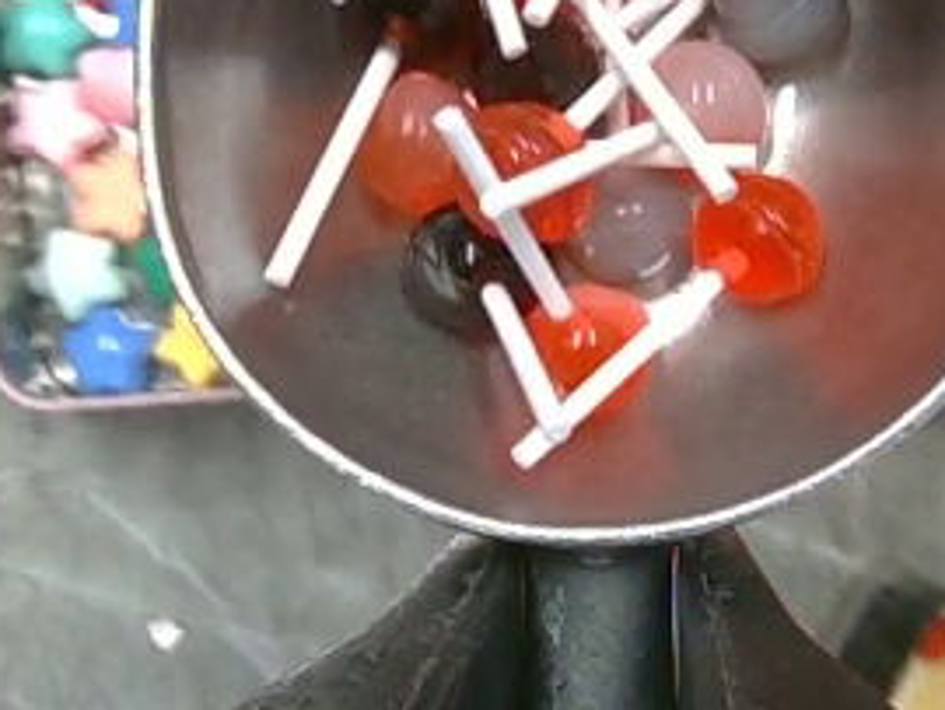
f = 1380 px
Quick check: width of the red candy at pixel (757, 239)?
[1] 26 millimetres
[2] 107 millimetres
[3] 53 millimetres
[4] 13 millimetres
4
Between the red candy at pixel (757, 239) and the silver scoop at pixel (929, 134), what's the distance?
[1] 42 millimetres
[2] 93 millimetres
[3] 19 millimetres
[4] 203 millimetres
3
